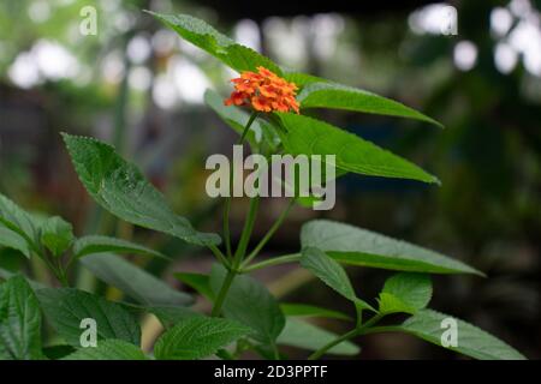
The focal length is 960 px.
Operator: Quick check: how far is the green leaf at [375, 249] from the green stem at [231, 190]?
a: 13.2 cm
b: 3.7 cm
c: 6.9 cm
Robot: c: 6.9 cm
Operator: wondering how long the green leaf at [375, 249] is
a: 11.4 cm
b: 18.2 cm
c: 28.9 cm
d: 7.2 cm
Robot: d: 7.2 cm
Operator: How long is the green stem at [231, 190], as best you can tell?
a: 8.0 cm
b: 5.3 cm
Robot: b: 5.3 cm
